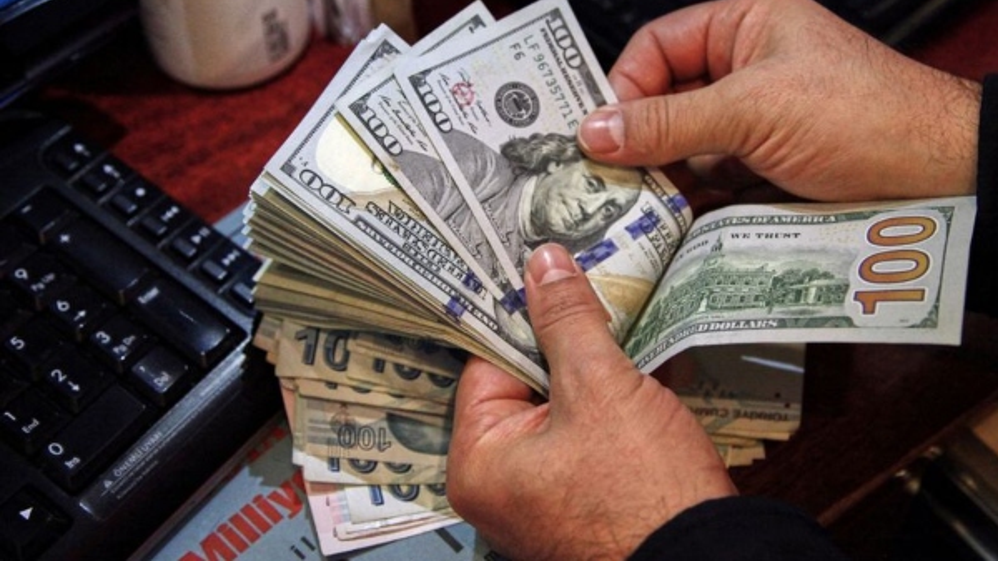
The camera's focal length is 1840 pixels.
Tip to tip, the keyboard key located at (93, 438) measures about 4.1 cm.
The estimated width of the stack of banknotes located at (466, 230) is 26.5 cm.
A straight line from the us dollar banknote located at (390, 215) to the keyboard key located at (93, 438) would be 13.1 cm long.
